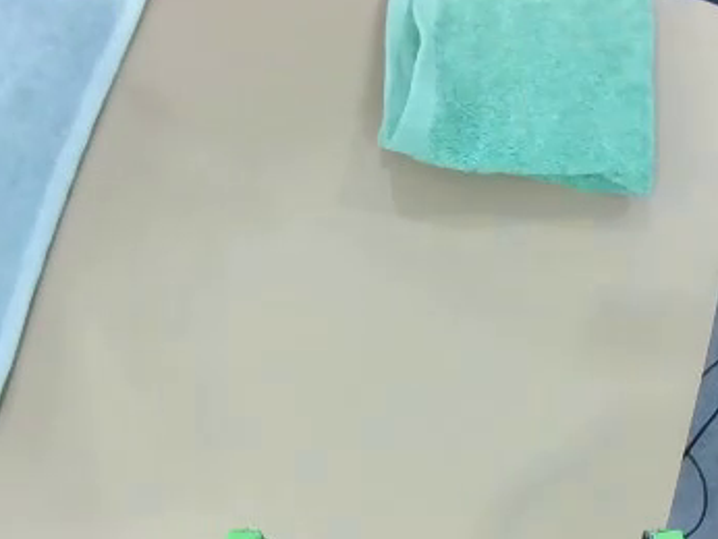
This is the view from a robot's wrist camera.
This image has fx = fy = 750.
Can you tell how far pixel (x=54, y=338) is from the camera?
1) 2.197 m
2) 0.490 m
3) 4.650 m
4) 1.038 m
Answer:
2
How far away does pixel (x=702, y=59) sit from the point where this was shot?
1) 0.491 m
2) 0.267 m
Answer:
1
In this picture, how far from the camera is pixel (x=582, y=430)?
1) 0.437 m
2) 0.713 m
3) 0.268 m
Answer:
1
